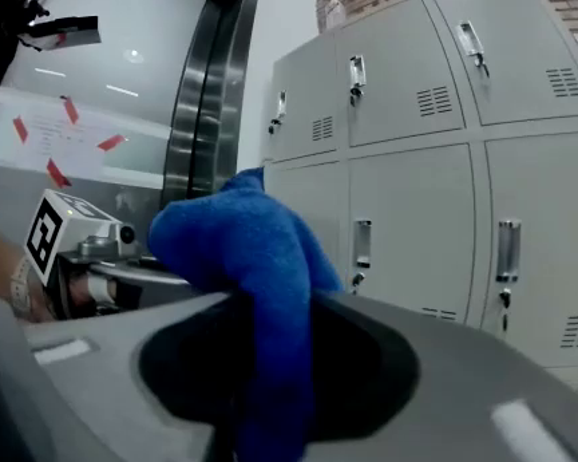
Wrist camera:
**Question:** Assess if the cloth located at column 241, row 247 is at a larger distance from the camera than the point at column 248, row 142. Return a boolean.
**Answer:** False

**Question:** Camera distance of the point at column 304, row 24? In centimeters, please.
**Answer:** About 77.6 cm.

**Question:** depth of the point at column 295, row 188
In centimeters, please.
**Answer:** About 58.0 cm.

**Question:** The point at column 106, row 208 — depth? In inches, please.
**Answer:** About 20.4 in.

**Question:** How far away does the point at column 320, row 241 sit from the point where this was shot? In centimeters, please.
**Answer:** About 52.8 cm.

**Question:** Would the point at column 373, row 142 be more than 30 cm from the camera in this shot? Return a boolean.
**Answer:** True

